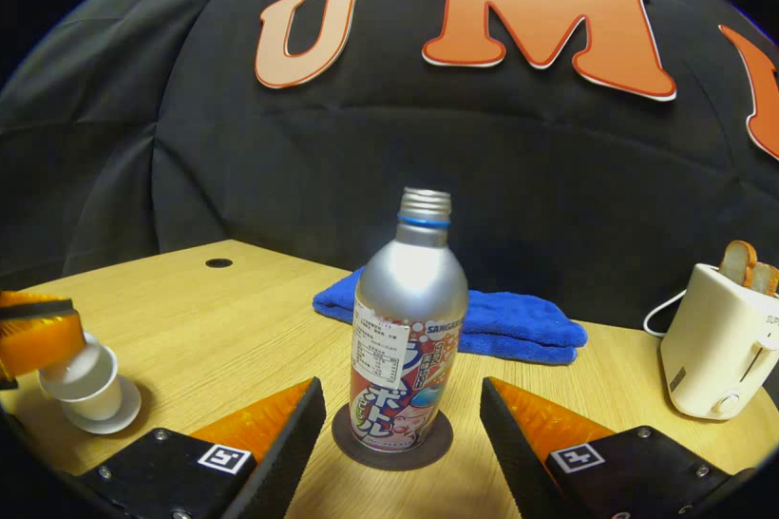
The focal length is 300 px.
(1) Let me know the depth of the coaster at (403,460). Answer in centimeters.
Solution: 15.5 cm
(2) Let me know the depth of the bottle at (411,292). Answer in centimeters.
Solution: 12.4 cm
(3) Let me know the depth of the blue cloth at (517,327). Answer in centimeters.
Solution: 31.0 cm
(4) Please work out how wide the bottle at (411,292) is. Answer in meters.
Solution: 0.049 m
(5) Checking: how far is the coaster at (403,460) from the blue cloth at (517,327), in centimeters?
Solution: 20.9 cm
